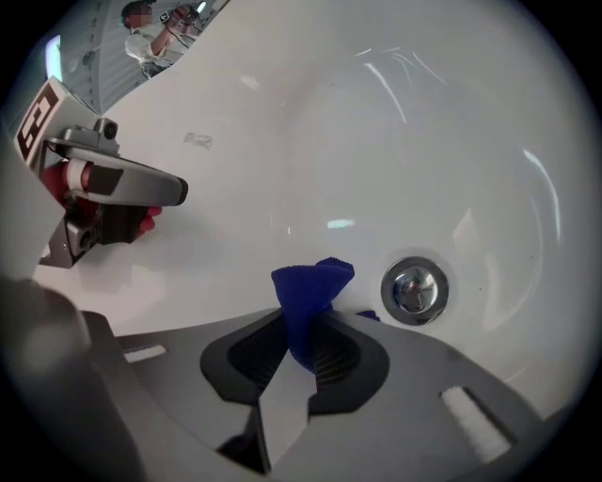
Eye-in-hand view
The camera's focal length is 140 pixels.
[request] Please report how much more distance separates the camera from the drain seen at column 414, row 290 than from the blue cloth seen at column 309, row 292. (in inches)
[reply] The gap is 1.0 inches.
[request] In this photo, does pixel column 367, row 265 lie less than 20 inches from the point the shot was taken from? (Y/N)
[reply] Y
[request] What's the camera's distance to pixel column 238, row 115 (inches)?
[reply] 11.6 inches.
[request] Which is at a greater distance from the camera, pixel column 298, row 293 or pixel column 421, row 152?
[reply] Pixel column 421, row 152 sits farther back.
